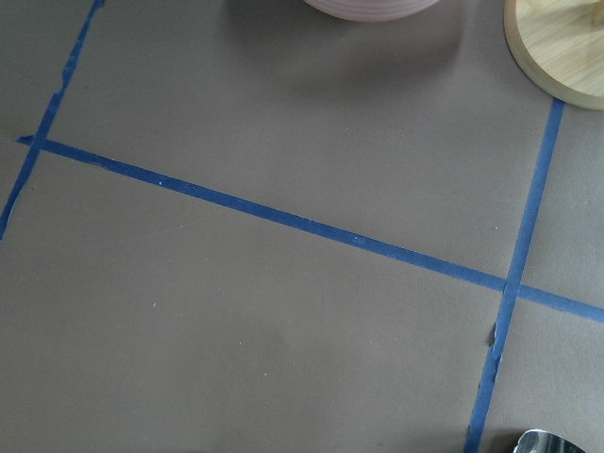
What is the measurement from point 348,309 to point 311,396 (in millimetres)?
70

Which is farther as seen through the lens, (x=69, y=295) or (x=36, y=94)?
(x=36, y=94)

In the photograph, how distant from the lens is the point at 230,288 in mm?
337

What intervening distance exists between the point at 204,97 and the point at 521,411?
343 mm

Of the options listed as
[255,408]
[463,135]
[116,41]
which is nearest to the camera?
[255,408]

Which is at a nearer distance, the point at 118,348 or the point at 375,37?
the point at 118,348

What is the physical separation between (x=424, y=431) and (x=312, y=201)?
7.42 inches

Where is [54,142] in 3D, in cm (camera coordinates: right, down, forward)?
(-20.7, -6.8, 36.2)

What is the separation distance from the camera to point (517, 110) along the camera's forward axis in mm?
349

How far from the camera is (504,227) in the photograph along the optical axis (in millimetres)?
335

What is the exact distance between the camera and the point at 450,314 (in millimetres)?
327

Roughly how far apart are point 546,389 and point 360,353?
0.14 m

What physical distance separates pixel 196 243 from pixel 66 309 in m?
0.11

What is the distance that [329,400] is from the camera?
1.055 feet

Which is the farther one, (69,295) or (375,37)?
(375,37)

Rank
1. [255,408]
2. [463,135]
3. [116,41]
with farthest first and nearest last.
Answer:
1. [116,41]
2. [463,135]
3. [255,408]

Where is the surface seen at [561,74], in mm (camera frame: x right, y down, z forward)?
(202, -118, 340)

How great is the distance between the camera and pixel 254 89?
14.24 inches

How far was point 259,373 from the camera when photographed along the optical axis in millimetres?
327

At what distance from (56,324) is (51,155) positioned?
0.14 meters

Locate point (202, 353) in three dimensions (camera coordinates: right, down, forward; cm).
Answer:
(-7.6, 9.7, 33.1)

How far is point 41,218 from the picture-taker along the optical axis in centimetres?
35.2

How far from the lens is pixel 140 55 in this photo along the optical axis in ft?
1.22
